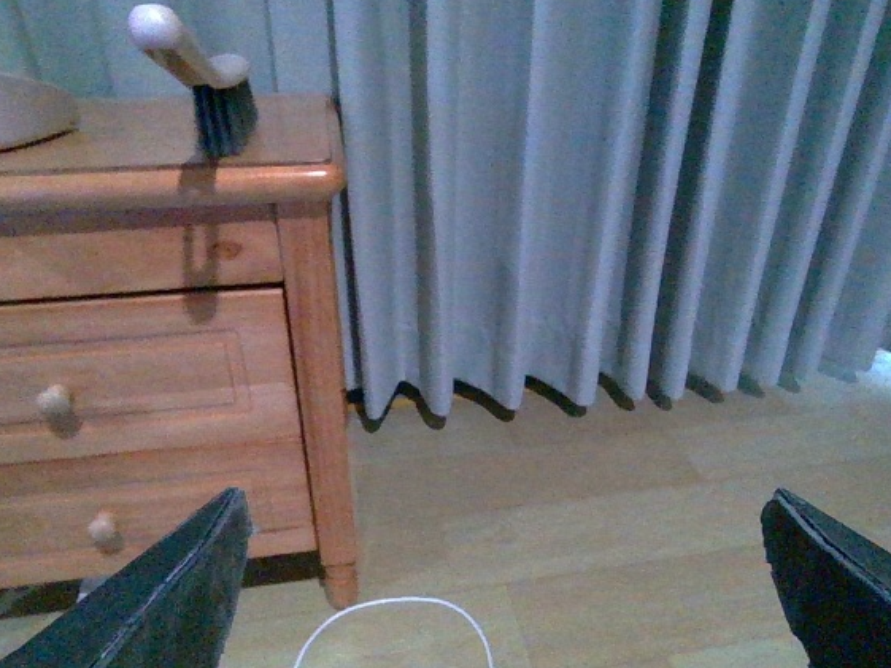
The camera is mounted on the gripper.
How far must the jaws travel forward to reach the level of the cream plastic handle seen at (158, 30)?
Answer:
Approx. 35.9 centimetres.
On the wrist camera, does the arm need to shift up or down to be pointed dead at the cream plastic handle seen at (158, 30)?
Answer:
The answer is up.
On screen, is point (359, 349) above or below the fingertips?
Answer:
In the image, point (359, 349) is above the fingertips.
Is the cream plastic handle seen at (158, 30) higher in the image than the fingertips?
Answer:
Yes.
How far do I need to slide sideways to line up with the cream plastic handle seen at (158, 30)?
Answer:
18.7 centimetres to the left, approximately.
